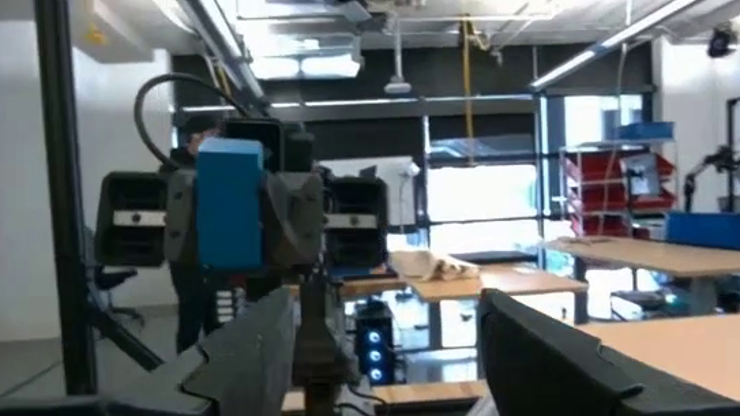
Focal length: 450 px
remaining stroke from the fingertips to the blue block near column 229, row 156 (inches):
4.5
horizontal and vertical end effector correction for the blue block near column 229, row 156 (inches; positive means right and down):
-2.7, -0.6
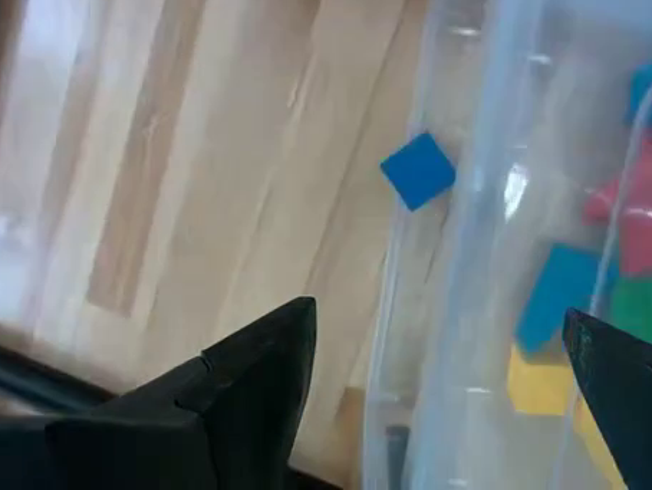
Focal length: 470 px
remaining stroke from the fingertips to the blue block near column 420, row 171 (inches):
6.7
